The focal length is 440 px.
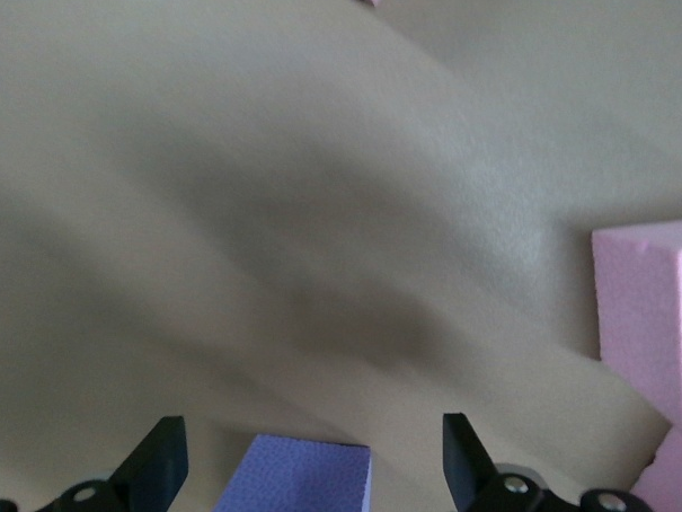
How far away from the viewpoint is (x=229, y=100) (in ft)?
0.65

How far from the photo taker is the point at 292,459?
197 mm

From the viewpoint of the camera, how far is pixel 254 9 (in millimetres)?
189

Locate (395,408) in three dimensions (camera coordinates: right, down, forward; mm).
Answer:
(26, 73, 207)

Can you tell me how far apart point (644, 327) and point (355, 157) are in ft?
0.42

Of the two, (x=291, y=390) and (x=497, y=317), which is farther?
(x=291, y=390)

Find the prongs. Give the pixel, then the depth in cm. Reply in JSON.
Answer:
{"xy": [162, 458], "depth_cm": 12.9}

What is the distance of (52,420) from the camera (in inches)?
9.41

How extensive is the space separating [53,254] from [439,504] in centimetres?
23.1

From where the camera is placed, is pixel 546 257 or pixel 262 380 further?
pixel 262 380

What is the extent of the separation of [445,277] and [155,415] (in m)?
0.17

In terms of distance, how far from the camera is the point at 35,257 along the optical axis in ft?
0.74

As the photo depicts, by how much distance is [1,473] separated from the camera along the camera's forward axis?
25.0 cm

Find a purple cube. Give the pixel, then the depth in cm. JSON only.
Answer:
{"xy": [298, 487], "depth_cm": 17.9}

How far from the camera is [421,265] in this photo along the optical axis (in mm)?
195

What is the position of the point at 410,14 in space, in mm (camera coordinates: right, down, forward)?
(29, -100, 180)

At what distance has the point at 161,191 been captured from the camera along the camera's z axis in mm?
208

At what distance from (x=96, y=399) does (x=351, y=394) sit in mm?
139

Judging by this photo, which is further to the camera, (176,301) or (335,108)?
(176,301)
